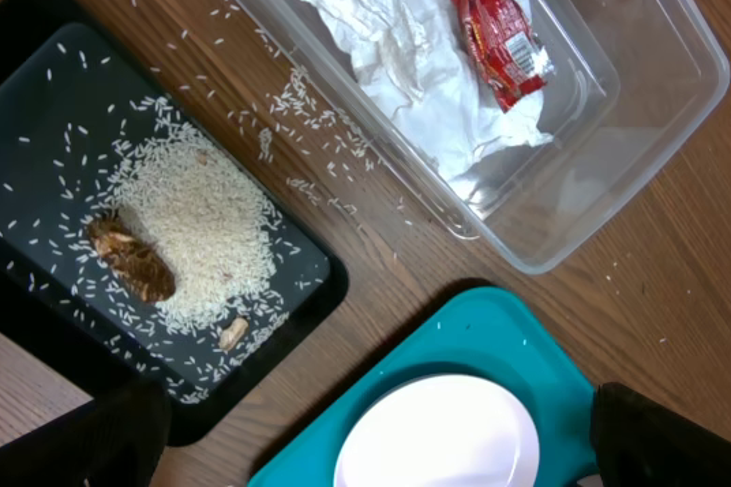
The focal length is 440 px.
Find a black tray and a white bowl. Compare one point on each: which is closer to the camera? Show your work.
Black tray: at (12, 105), depth: about 28.1 cm
White bowl: at (445, 434), depth: about 39.3 cm
Comparison: 28.1 < 39.3
Answer: black tray
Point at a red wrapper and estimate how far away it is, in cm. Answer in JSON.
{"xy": [506, 49], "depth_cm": 31.4}
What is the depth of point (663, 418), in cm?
7.5
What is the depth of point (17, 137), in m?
0.285
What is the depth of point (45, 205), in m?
0.297
